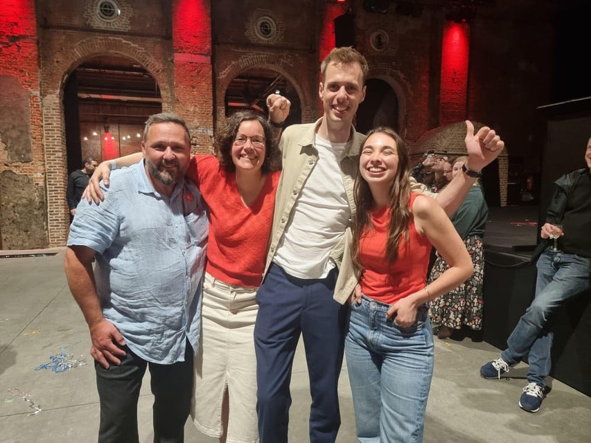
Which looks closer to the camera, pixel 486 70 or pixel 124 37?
pixel 124 37

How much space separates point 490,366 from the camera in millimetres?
3324

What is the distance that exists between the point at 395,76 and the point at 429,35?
166 cm

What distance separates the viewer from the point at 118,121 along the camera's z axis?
20.1m

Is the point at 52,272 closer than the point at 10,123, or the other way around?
the point at 52,272

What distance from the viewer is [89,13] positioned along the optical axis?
28.9ft

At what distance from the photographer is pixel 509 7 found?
1200cm

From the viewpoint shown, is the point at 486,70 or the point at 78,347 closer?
the point at 78,347

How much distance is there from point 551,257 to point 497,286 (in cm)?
88

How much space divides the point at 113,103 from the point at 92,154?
2902 millimetres

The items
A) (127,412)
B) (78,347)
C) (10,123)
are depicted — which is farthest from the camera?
(10,123)

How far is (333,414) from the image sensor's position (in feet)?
6.07

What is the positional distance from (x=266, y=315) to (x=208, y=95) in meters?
8.76

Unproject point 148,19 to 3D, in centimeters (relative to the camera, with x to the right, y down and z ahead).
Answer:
(-353, -485, 923)

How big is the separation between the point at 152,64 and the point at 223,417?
30.3ft

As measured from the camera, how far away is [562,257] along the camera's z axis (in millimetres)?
2908

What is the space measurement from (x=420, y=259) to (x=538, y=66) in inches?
568

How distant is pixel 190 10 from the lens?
921cm

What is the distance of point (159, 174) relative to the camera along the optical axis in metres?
1.79

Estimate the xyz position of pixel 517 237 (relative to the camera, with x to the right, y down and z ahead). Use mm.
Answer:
(2991, 220, 5180)

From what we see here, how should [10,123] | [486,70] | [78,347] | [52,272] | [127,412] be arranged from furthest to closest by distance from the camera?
1. [486,70]
2. [10,123]
3. [52,272]
4. [78,347]
5. [127,412]

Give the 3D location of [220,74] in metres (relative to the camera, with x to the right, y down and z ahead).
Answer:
(-1.91, -3.75, 9.79)

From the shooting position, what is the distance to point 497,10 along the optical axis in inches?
470
